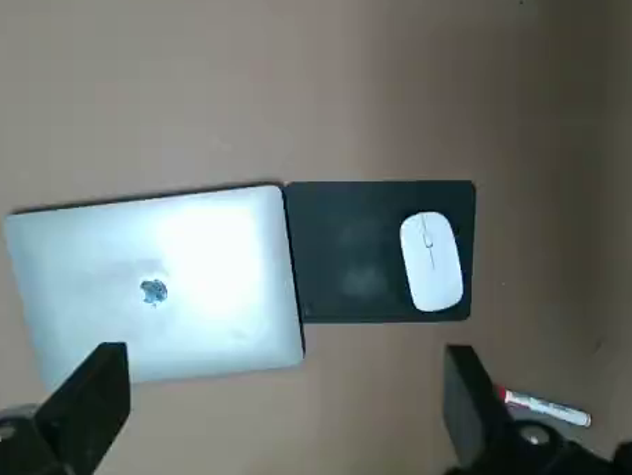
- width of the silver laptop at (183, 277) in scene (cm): 21
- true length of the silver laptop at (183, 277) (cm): 30
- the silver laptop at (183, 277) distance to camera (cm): 59
